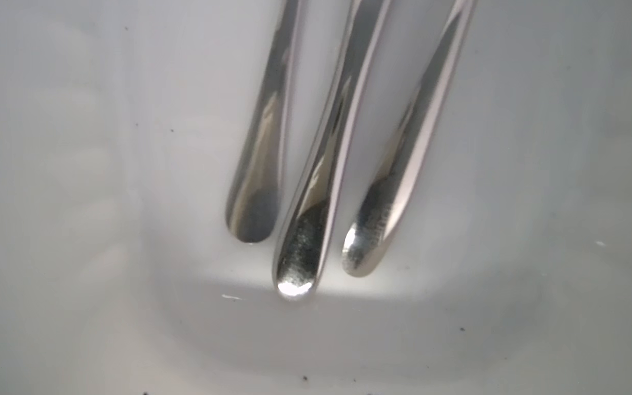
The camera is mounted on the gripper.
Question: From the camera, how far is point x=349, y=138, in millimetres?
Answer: 113 mm.

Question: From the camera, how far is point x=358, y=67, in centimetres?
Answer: 10.9 cm.

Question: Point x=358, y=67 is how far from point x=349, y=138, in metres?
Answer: 0.019 m.

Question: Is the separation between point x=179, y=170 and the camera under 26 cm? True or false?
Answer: True.

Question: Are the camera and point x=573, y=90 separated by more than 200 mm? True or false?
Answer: False.

